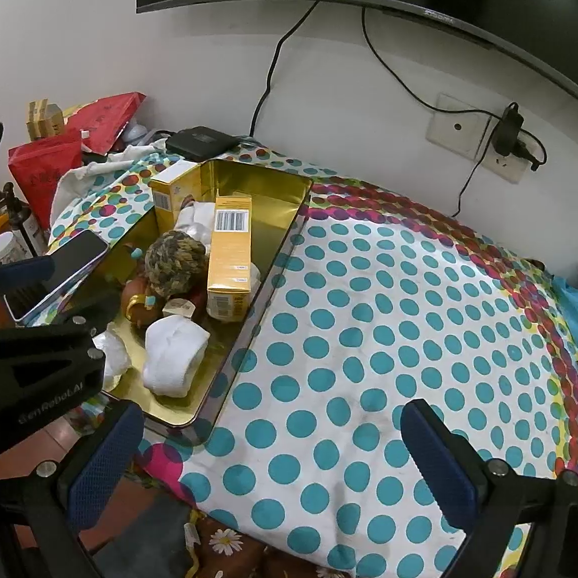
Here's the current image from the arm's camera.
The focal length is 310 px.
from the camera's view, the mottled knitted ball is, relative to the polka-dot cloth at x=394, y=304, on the left.
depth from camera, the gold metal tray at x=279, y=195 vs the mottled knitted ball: farther
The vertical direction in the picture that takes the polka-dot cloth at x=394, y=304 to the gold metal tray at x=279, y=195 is up.
